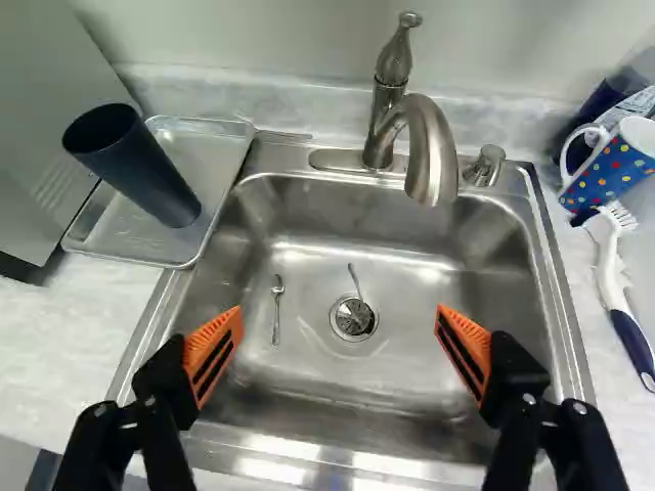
Could a parallel gripper set to 10 centimetres close around the cup seen at (158,186)? Yes or no?
=> Yes
